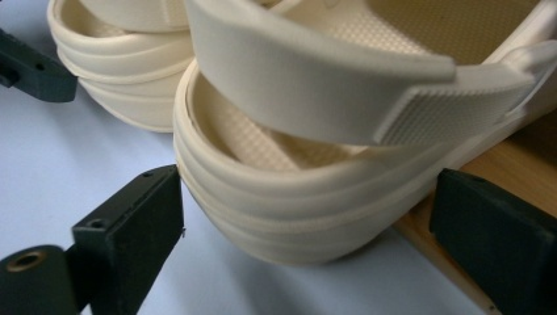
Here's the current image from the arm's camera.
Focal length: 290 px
Question: Could you estimate how far the point at [184, 101] is from the camera, in m? Use a full sentence.
Answer: The depth of the point at [184, 101] is 0.087 metres.

Question: The point at [422, 43] is how far from the camera, in m? Use a full sentence.
Answer: In this image, the depth of the point at [422, 43] is roughly 0.150 metres.

Question: what is distance of the point at [368, 238] to the camera
Give it in m. Use a full sentence.
Answer: The distance between the lens and the point at [368, 238] is 0.093 metres.

Question: For the point at [205, 273] and the point at [340, 33], which is farther from the camera? Use a full sentence.
Answer: Of the point at [205, 273] and the point at [340, 33], the camera is farther from the point at [340, 33].

Question: How far back from the lens is the point at [390, 83], in m? Use a full sentence.
Answer: The camera is separated from the point at [390, 83] by 0.049 metres.

Question: Estimate how far from the lens the point at [498, 240] is. Give it in m. Use a full sentence.
Answer: The point at [498, 240] has a depth from the camera of 0.068 metres.

